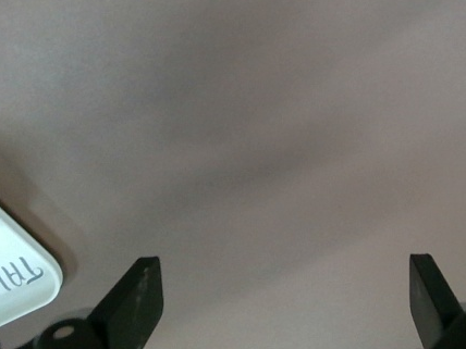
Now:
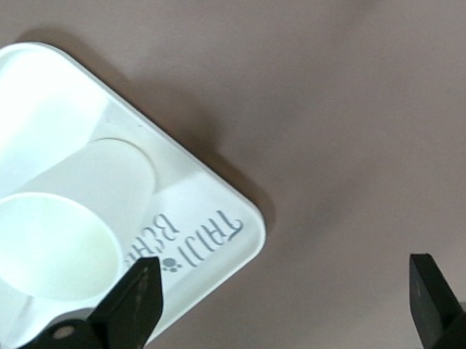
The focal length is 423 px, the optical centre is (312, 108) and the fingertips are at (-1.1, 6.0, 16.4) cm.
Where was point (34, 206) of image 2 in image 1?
out of view
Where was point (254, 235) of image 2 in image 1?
[51, 283]
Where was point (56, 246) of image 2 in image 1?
out of view
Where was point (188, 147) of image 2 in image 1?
out of view
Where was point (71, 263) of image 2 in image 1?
out of view
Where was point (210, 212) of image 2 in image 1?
[12, 257]
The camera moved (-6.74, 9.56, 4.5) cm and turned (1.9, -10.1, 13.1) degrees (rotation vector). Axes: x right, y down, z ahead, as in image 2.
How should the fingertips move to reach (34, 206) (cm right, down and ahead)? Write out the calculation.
Same point in image 1: out of view, so can't triangulate
Estimated depth ≈ 25.6 cm
Right of the camera ≈ -17.1 cm
Down from the camera ≈ 6.0 cm
Offset = (right, down, depth) - fingertips = (-17.1, 6.0, 25.6) - (-1.1, 6.0, 16.4) = (-16.0, 0.0, 9.2) cm
Is that point where the fingertips would close? no
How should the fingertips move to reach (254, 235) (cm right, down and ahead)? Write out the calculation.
Same point in image 1: (51, 283)
Lens distortion: small
With the camera's turn undone = (51, 283) rotated by (-1.9, 10.1, -13.1) degrees = (184, 329)
Parallax in y = 329 - 235 = 94 px
Pixels from centre = 329 - 108 = 221 px
Depth = (focal length × move down - pixels from centre × move ahead) / parallax = (423 × 9.56 - 221 × 4.5) / 94 = (4043.88 - 994.5) / 94 = 3049.38 / 94 = 32.4 cm
Right of the camera = (x - centre x) × depth / focal length = (254 - 312) × 32.4 / 423 = -4.4 cm
Down from the camera = (y - centre y) × depth / focal length = (235 - 108) × 32.4 / 423 = 9.7 cm
Offset = (right, down, depth) - fingertips = (-4.4, 9.7, 32.4) - (-1.1, 6.0, 16.4) = (-3.3, 3.7, 16.0) cm
Is that point where the fingertips would close? no
